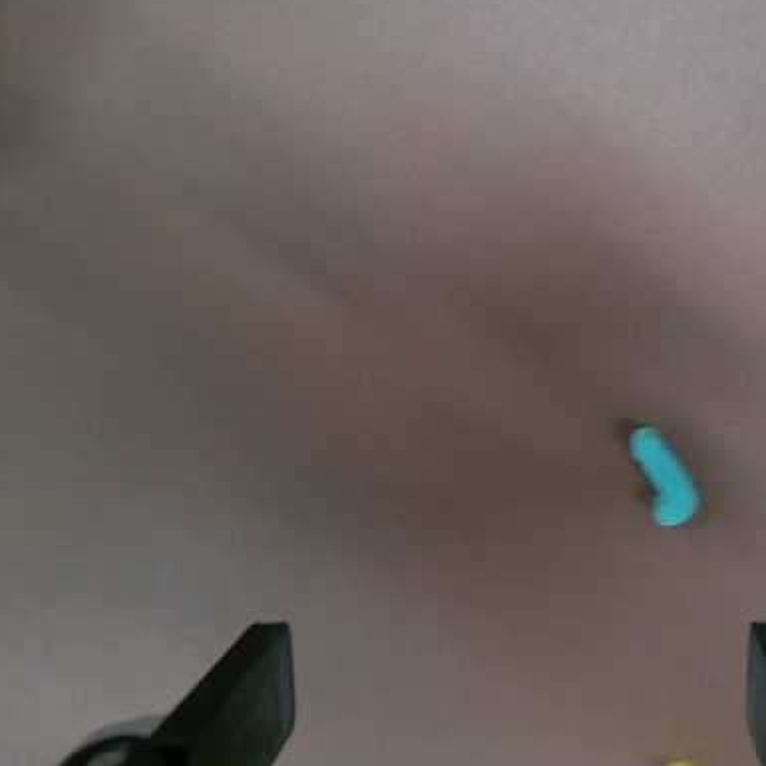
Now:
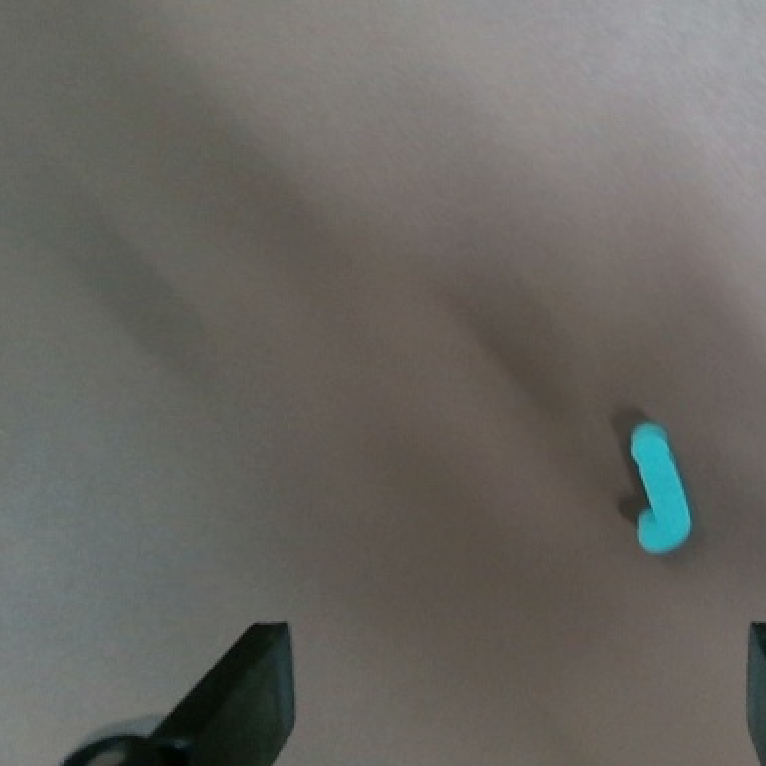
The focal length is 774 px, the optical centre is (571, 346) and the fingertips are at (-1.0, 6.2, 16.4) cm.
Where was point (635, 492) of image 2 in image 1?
[644, 482]
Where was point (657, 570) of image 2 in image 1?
[673, 537]
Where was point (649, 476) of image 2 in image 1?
[655, 469]
